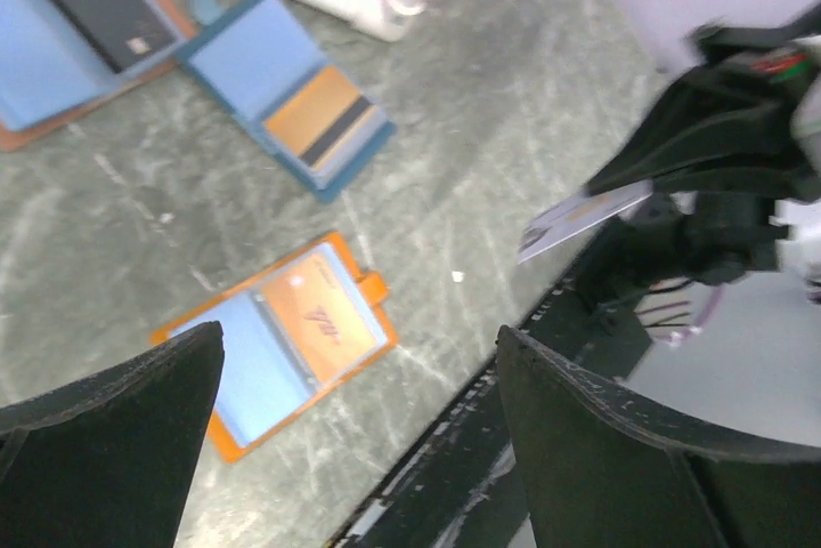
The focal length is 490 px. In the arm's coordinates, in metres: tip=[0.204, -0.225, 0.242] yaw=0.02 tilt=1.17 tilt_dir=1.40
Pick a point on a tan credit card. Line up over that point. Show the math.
Tan credit card: at (320, 320)
Spot straight below the gripper: (239, 369)
Offset right in the picture ≈ 0.057 m
Offset up in the picture ≈ 0.038 m
Picture right, in the arm's axes = (cos(yaw), sin(yaw)) = (cos(0.02), sin(0.02)) = (1.000, 0.020)
Picture up, in the arm's axes = (-sin(yaw), cos(yaw)) = (-0.020, 1.000)
Move = offset right * picture right + offset up * picture up = 0.057 * (1.000, 0.020) + 0.038 * (-0.020, 1.000) = (0.056, 0.039) m
Goal = tip + move = (0.204, -0.225) + (0.056, 0.039) = (0.260, -0.186) m
Distance to move = sqrt(0.056^2 + 0.039^2) = 0.068 m
Lined up already (within 0.02 m)? 0.068 >= 0.02, so no
